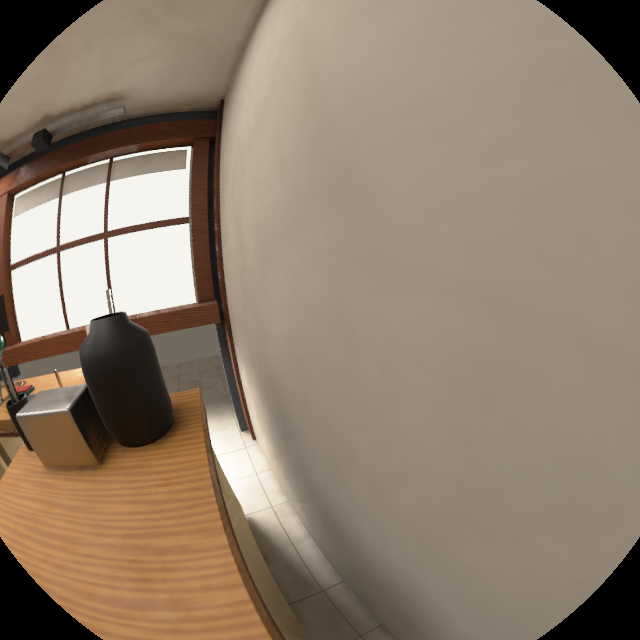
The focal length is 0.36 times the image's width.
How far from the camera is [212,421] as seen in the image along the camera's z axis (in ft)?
6.47

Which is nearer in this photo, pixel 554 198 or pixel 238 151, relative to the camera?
pixel 554 198

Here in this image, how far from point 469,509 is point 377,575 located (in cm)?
48.3

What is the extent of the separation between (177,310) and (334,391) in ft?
4.34

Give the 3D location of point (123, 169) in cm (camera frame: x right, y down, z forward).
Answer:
(-145.6, -111.5, 102.3)

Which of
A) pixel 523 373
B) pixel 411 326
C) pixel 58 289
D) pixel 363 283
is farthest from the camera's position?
pixel 58 289

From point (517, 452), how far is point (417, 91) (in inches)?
11.70

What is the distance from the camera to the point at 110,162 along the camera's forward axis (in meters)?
0.94

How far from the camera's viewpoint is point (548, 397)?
90 millimetres

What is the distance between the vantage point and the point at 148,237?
1271mm

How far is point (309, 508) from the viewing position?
0.70 m

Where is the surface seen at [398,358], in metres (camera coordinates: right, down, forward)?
(0.076, 0.037, 0.215)

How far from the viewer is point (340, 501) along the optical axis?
0.41m

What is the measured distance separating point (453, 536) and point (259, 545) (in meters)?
1.28

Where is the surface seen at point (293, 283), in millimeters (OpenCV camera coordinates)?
(-47, -65, 411)

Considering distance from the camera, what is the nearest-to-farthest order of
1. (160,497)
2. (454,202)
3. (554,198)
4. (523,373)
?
(554,198), (523,373), (454,202), (160,497)

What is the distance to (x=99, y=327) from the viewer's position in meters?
0.42

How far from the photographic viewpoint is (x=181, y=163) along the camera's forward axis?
1250 millimetres

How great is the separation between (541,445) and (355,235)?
0.26 meters

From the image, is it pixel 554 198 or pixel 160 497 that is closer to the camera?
pixel 554 198

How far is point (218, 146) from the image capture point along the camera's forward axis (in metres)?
1.20

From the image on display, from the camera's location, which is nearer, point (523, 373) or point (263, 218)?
point (523, 373)

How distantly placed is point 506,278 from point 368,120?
0.659 feet
